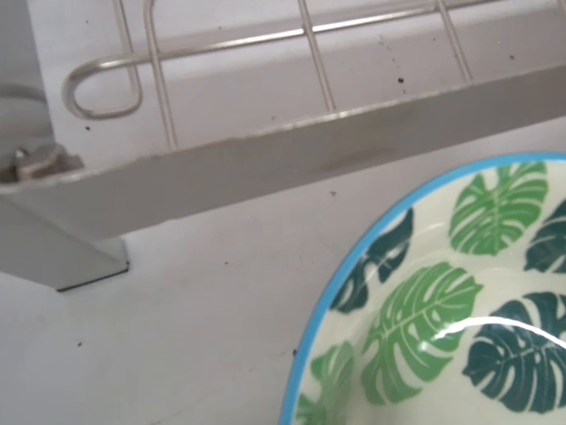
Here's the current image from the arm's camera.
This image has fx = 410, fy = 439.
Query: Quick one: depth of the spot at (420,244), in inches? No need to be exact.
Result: 4
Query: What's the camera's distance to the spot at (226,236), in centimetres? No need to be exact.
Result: 13
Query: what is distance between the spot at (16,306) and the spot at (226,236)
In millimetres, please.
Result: 60
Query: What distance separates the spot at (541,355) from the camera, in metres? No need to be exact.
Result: 0.12
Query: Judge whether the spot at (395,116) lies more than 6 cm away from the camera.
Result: Yes
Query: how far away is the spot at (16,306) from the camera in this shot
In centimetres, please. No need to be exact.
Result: 13
